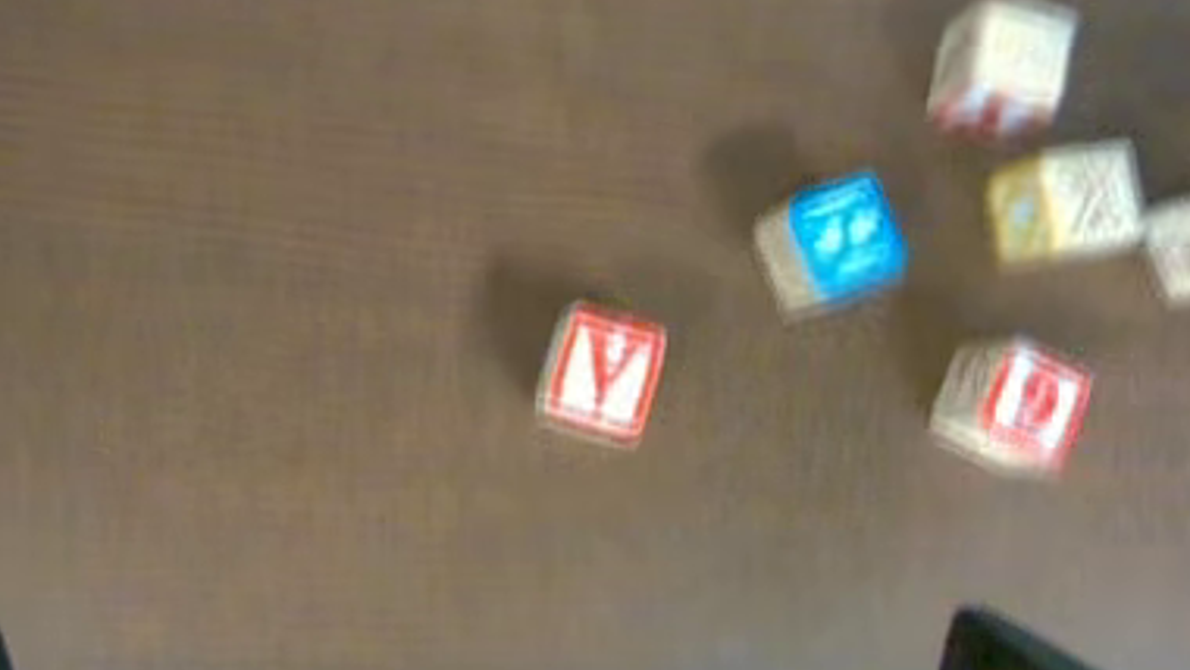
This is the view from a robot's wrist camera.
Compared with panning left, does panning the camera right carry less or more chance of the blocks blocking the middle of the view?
more

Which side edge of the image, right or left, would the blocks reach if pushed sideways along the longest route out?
left

